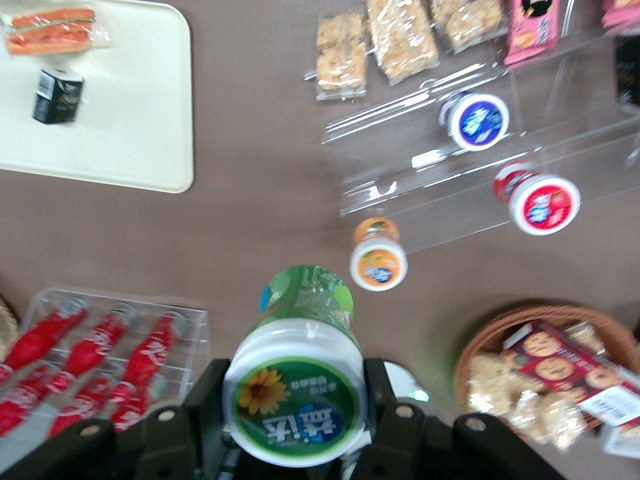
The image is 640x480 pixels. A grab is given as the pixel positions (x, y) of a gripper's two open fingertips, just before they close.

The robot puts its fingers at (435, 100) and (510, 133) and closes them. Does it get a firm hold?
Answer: Yes

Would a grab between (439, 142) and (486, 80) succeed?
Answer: Yes

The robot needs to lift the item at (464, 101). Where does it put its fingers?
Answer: [[453, 152], [491, 84]]

